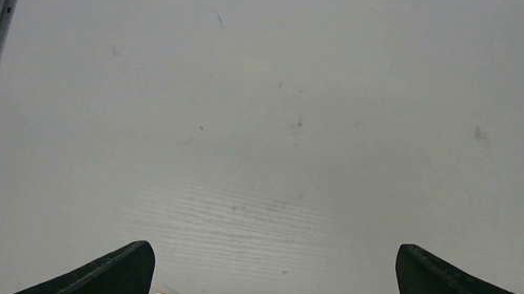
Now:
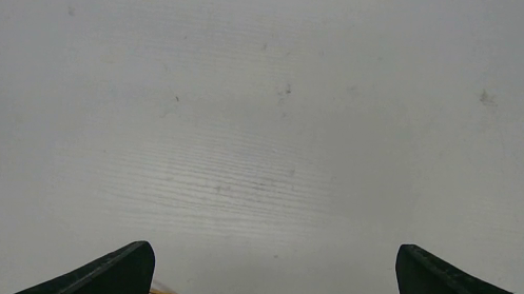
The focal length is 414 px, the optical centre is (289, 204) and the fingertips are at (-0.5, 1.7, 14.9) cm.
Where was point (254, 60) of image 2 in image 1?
[270, 96]
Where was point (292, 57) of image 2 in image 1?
[304, 95]
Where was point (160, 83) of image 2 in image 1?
[186, 114]
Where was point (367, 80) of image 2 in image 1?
[371, 117]
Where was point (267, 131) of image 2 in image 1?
[280, 158]
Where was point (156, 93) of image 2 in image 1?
[182, 122]
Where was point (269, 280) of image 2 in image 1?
out of view
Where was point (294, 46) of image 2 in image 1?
[306, 86]
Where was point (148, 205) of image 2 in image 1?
[170, 220]
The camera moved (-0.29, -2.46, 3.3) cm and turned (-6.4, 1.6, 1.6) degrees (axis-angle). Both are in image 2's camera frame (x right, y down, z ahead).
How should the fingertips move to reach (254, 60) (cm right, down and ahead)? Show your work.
Same point in image 1: (270, 96)
Lens distortion: small, but the parallax is too slight for a reliable depth
Depth ~ 35.6 cm
Right of the camera = (x - centre x) * depth / focal length = (254 - 289) * 35.6 / 414 = -3.0 cm
Down from the camera = (y - centre y) * depth / focal length = (60 - 204) * 35.6 / 414 = -12.4 cm
Offset = (right, down, depth) - fingertips = (-3.0, -12.4, 35.6) - (-0.5, 1.7, 14.9) = (-2.5, -14.1, 20.7) cm
If I closed now, would that point be between the fingertips? no
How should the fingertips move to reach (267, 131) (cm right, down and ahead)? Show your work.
Same point in image 1: (280, 158)
Lens distortion: small
Corrected for the turn = (280, 158) rotated by (6.4, -1.6, -1.6) degrees = (266, 111)
Disparity in y = 111 - 131 = -20 px
Pixels from centre = 111 - 204 = -93 px
Depth = (focal length * move down - pixels from centre * move ahead) / disparity = (414 * (-2.46) - (-93) * 3.3) / (-20) = (-1018.44 - (-306.9)) / (-20) = -711.54 / (-20) = 35.6 cm
Right of the camera = (x - centre x) * depth / focal length = (267 - 289) * 35.6 / 414 = -1.9 cm
Down from the camera = (y - centre y) * depth / focal length = (131 - 204) * 35.6 / 414 = -6.3 cm
Offset = (right, down, depth) - fingertips = (-1.9, -6.3, 35.6) - (-0.5, 1.7, 14.9) = (-1.4, -8.0, 20.7) cm
If I closed now, would that point be between the fingertips? no
